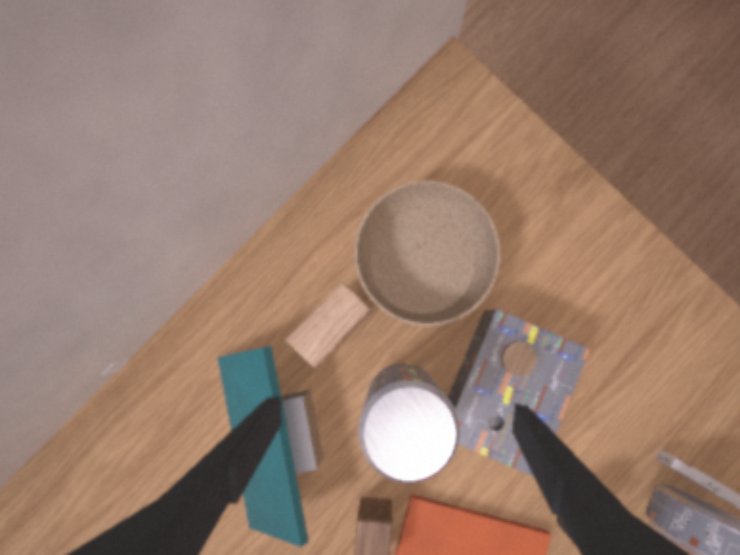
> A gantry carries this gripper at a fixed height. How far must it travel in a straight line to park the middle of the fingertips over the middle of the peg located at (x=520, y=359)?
approximately 0.106 meters
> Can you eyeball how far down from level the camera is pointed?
approximately 83 degrees
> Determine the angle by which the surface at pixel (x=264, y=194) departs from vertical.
approximately 0 degrees
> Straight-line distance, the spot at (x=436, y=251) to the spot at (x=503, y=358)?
approximately 0.120 meters
